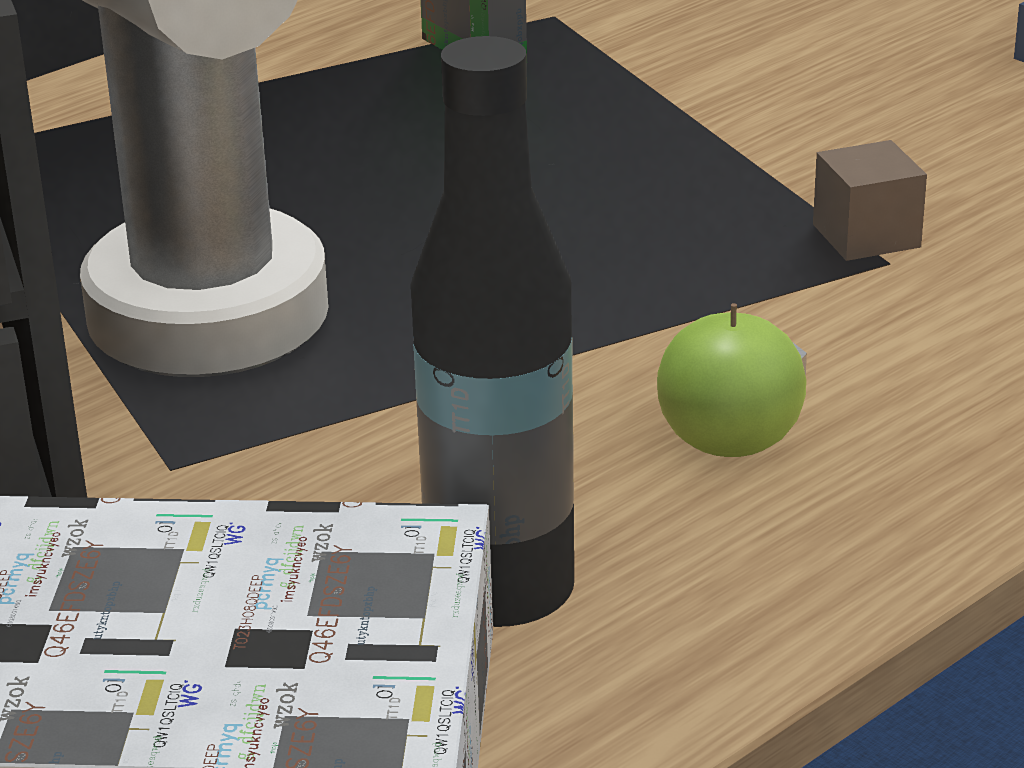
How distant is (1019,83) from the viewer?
132.7 cm

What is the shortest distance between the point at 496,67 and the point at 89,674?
0.252 metres

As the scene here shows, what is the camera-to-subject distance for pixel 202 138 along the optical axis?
40.74 inches

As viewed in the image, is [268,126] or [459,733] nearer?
[459,733]

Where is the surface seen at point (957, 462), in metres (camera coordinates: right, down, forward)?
(0.192, 0.034, 1.002)

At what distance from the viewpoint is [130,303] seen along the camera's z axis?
106.4 centimetres

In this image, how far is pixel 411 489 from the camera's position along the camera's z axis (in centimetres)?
99.4

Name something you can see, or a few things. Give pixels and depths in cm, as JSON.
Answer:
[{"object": "bottle", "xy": [497, 338], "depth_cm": 84.2}]

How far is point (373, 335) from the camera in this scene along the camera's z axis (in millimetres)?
1103

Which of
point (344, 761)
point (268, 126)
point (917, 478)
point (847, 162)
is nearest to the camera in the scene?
point (344, 761)

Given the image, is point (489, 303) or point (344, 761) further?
point (489, 303)

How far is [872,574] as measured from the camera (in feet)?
3.069

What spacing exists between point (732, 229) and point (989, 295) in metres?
0.138

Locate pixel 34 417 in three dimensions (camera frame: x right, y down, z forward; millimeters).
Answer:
(-202, 14, 983)

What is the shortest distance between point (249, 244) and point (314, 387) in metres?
0.074

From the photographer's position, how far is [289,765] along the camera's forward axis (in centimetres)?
75.2

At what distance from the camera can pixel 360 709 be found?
2.543 feet

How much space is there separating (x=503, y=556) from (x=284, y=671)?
129mm
